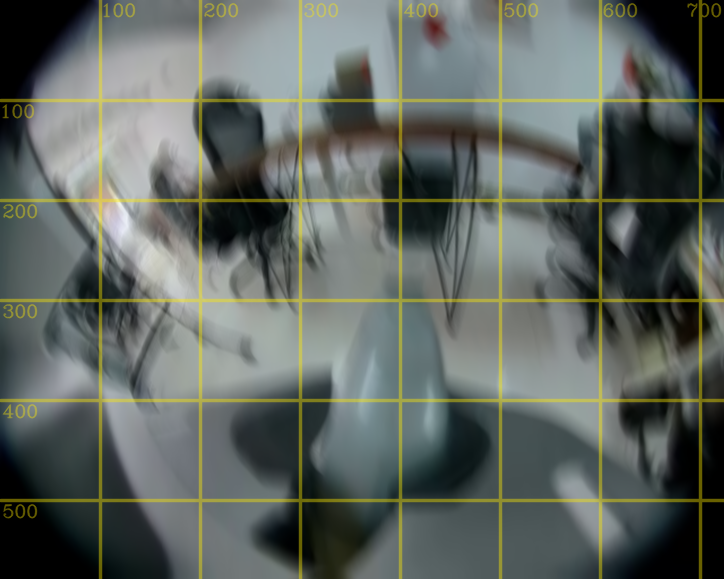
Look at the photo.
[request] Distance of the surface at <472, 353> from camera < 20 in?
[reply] No
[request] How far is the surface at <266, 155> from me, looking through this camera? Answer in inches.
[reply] 9.8
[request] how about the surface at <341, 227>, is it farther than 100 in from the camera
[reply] No
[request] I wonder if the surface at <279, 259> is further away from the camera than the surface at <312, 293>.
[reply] Yes
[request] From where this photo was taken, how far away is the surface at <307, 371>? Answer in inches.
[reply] 28.0
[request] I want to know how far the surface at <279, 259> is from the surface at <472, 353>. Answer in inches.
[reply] 54.1
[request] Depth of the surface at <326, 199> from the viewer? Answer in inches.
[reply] 74.1
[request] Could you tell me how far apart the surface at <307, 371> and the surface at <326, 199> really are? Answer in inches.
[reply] 73.8
